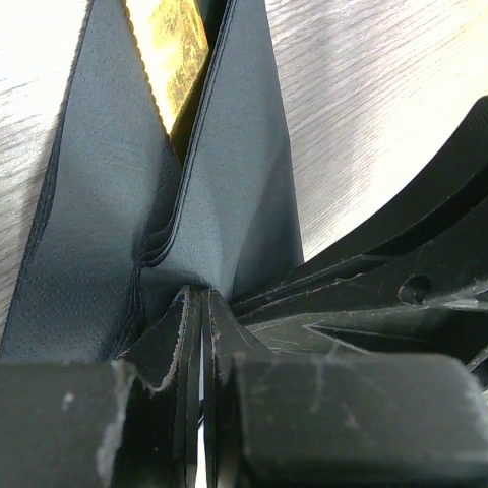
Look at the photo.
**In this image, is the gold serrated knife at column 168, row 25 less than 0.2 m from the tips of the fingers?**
Yep.

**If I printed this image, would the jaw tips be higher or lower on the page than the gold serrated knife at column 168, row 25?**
Lower.

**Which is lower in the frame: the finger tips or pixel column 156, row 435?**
Pixel column 156, row 435.

